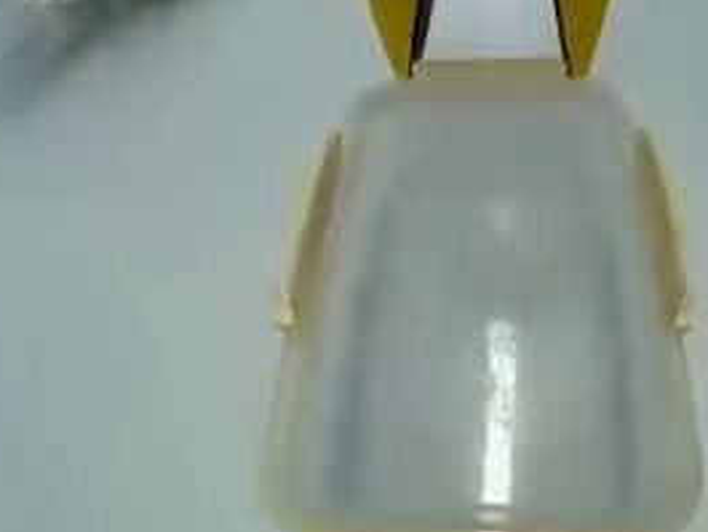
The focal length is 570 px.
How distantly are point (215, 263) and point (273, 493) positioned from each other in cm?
12.8

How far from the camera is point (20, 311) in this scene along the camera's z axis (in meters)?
0.304

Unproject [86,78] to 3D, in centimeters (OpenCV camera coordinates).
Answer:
(-26.2, -17.3, 47.4)

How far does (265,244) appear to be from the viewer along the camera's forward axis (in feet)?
0.924

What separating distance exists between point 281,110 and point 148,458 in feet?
0.724

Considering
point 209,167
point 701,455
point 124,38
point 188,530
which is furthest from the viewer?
point 124,38

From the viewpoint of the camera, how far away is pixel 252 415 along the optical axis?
22.5 centimetres

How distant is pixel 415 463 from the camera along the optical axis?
174 mm

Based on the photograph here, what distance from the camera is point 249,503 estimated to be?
0.203 m

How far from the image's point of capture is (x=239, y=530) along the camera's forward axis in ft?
0.648

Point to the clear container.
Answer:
[484,343]

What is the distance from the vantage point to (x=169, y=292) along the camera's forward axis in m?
0.278

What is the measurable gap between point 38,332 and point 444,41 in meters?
0.317

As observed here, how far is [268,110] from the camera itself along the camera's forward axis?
354 mm

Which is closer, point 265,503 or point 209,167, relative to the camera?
point 265,503

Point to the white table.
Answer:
[9, 348]

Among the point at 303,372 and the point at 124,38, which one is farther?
the point at 124,38

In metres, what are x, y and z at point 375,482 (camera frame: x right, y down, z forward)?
(0.005, 0.069, 0.174)

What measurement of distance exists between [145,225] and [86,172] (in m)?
0.100
